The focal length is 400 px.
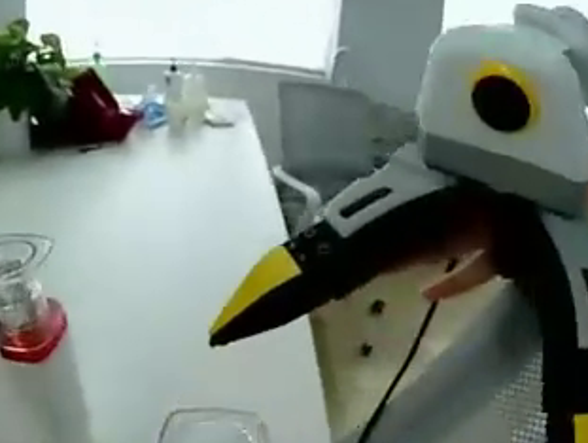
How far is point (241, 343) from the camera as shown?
0.355m

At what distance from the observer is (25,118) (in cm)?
75.7

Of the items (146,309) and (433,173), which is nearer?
(433,173)

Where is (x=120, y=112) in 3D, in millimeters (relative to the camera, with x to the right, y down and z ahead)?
(-404, -282, 896)

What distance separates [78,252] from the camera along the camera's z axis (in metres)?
0.440

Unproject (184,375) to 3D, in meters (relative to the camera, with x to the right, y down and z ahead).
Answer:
(-0.088, 0.127, 0.304)

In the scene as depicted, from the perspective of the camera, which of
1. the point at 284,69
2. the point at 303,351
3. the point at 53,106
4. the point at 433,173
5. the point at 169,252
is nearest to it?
the point at 433,173

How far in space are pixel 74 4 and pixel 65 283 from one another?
2.211m

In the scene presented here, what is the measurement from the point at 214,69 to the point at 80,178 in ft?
5.448

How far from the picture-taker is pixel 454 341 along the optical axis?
0.241 meters

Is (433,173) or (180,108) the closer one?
(433,173)

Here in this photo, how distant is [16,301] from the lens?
0.138 m

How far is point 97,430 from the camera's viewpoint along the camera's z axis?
0.233m

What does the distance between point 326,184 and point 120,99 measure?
0.939 meters

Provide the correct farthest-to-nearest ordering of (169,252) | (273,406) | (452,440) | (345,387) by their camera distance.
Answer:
1. (345,387)
2. (169,252)
3. (273,406)
4. (452,440)

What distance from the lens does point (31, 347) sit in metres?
0.143

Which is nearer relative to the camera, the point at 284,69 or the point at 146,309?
the point at 146,309

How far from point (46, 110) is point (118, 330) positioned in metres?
0.667

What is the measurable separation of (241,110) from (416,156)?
1402mm

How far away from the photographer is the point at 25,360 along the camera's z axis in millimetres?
141

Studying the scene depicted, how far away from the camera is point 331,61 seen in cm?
217.3

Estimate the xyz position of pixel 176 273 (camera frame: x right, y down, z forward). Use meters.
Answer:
(-0.133, 0.058, 0.438)

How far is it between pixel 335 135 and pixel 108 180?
1.098 m
